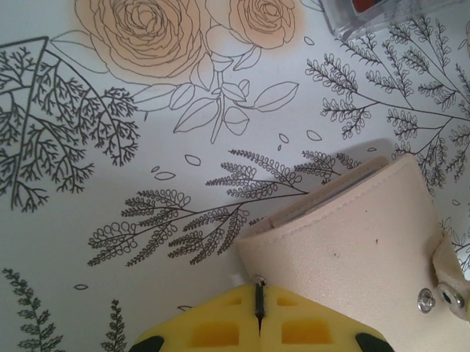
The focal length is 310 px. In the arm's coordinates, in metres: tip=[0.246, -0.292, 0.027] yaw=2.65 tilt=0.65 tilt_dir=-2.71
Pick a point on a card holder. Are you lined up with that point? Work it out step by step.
Card holder: pixel (350, 247)
Where the gripper would land if it went straight down: (243, 291)
Offset right in the picture ~ 0.032 m
Offset up in the picture ~ 0.015 m
Picture right, in the arm's axes = (cos(yaw), sin(yaw)) = (cos(2.65), sin(2.65)) = (-0.882, 0.472)
Picture up, in the arm's axes = (-sin(yaw), cos(yaw)) = (-0.472, -0.882)
Move = offset right * picture right + offset up * picture up = 0.032 * (-0.882, 0.472) + 0.015 * (-0.472, -0.882) = (-0.035, 0.002) m
Target = tip + move = (0.246, -0.292) + (-0.035, 0.002) = (0.211, -0.290) m
Length of the move = sqrt((-0.035)**2 + 0.002**2) = 0.035 m
Lined up (within 0.02 m)? 0.035 >= 0.02, so no
